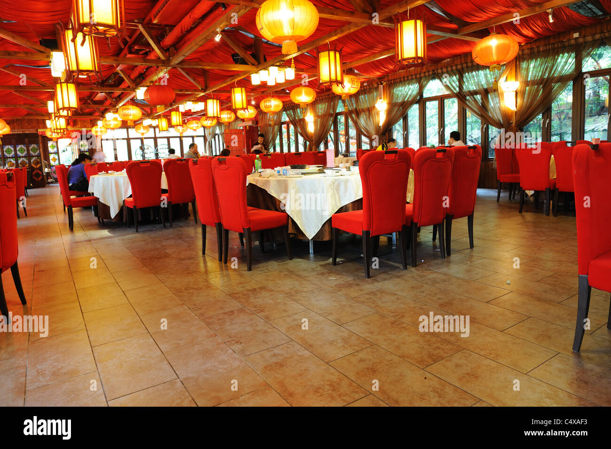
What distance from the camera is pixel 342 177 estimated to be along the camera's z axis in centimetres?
403

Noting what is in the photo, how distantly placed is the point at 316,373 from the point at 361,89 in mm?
11944

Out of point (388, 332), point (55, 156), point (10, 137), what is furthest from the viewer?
point (55, 156)

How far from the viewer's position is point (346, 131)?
1418 cm

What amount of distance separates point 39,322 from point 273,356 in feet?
5.64

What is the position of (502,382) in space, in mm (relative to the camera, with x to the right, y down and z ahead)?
(856, 689, 1865)

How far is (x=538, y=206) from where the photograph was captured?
265 inches

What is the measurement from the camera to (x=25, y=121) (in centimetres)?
1970

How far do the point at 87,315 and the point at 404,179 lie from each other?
8.49ft

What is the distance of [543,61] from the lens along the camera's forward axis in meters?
8.29

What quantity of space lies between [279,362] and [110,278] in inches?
93.3

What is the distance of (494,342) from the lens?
226cm

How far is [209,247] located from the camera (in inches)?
196

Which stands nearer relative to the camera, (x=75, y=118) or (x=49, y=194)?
(x=49, y=194)

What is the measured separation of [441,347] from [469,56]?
897cm

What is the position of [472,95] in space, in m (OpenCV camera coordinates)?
(3.79, -2.92, 9.73)

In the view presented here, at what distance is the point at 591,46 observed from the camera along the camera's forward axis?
7551 mm

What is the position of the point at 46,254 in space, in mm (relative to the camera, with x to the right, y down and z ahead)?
(-3004, 349, 4977)

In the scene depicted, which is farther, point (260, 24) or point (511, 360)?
point (260, 24)

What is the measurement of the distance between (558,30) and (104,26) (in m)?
7.98

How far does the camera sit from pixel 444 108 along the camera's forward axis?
35.4 feet

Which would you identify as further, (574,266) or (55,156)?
(55,156)
